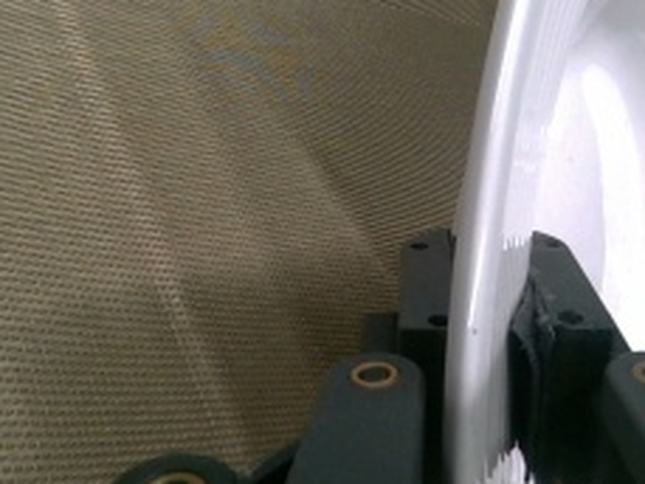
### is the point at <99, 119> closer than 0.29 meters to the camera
yes

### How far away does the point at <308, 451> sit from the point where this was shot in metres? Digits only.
0.061

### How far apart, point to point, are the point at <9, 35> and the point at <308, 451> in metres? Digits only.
0.178

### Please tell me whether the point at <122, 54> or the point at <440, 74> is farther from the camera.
point at <440, 74>

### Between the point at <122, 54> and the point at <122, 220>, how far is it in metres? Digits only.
0.062

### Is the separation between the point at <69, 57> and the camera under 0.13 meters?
no

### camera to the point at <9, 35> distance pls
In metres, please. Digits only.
0.194

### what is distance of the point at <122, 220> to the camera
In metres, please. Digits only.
0.184

